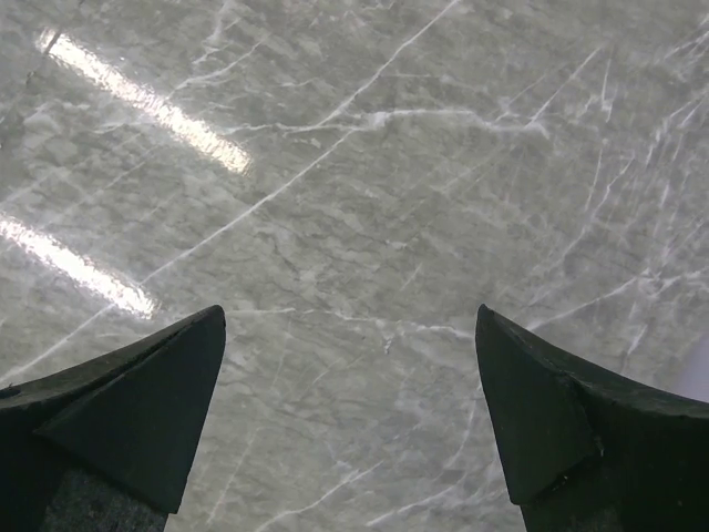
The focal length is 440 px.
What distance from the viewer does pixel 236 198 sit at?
1.120ft

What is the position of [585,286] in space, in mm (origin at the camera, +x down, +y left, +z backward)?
(20, -200, -390)

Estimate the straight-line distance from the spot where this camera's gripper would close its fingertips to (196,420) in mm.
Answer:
56

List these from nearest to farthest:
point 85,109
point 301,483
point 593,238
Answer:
point 85,109
point 301,483
point 593,238

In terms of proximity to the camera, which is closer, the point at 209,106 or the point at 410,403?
the point at 209,106

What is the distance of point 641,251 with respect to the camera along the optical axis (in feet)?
1.302

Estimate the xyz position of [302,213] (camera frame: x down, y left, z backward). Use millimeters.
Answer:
(-41, 48, -349)

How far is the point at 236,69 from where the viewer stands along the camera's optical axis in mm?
337

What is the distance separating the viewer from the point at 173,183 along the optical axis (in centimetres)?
33.4

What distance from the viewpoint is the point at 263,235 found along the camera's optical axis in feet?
1.134

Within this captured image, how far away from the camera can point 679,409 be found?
0.213ft

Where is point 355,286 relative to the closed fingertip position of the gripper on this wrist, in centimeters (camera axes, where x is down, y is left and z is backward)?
(0.0, 0.1, -20.9)

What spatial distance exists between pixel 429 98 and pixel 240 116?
154 mm

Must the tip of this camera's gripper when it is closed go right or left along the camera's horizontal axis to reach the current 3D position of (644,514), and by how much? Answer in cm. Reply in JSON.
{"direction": "right", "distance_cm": 4.7}

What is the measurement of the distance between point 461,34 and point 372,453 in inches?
14.19

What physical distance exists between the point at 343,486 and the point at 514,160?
12.33 inches

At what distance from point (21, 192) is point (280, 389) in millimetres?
245

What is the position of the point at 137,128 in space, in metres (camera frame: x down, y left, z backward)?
(-0.103, 0.171, -0.328)

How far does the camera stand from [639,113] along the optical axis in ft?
1.279

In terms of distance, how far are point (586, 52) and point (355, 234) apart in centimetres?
26.1

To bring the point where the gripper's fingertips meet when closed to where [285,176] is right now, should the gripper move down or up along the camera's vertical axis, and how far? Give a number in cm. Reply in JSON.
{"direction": "up", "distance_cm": 8.8}

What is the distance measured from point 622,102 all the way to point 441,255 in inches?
8.53

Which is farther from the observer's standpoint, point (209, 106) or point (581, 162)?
point (581, 162)

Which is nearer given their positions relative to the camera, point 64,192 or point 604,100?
point 64,192

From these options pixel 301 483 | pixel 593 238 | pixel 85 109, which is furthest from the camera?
pixel 593 238

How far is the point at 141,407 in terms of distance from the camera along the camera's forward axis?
0.095 metres

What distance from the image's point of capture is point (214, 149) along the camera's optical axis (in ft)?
1.106
